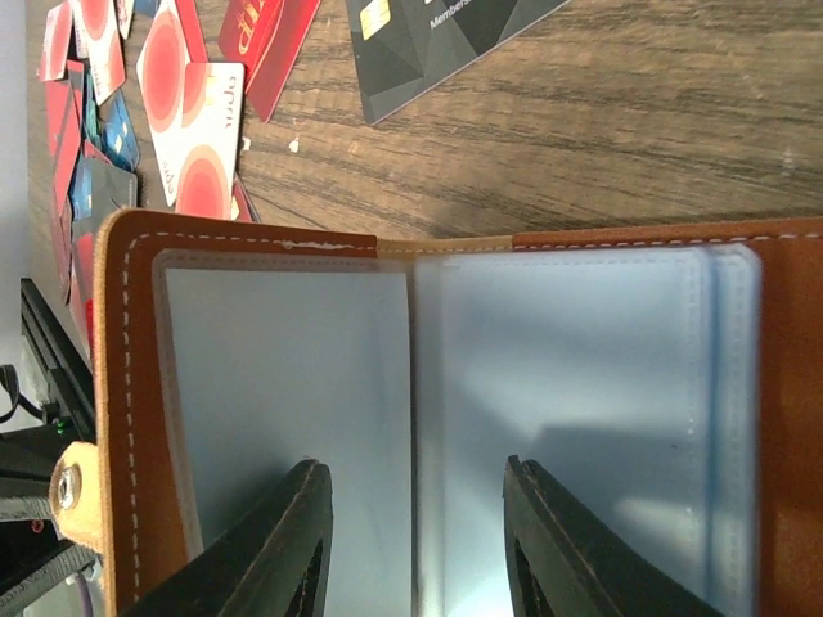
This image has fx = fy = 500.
**The red card located at (264, 32) is to the right of the end effector, true? (yes/no)**
no

**Measure how far the black card located at (413, 44) sits above or below the gripper's centerline in the wrist view. Answer in millimeters.**
You need 79 millimetres up.

**Would the black card located at (413, 44) remain out ahead of the end effector after it moves 100 millimetres forward? (yes/no)**
no

